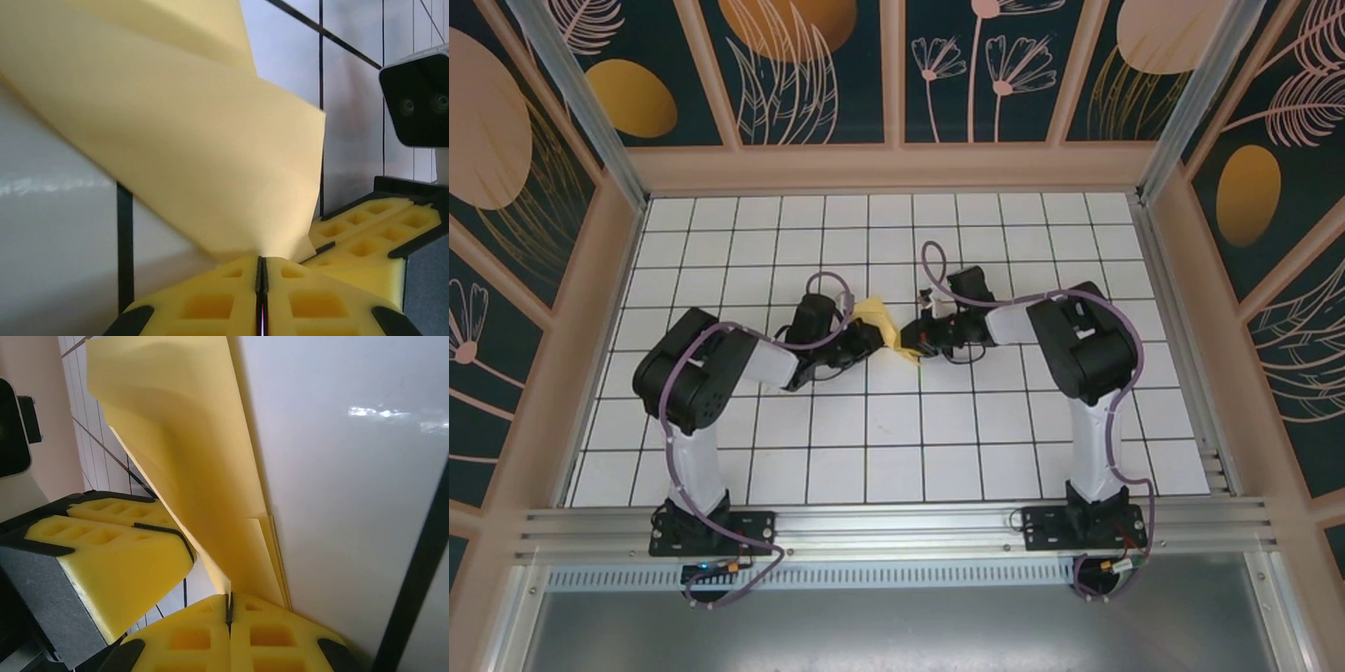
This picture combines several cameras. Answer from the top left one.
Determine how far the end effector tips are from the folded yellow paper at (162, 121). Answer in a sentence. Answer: From the end effector fingertips to the folded yellow paper at (162, 121) it is 52 millimeters.
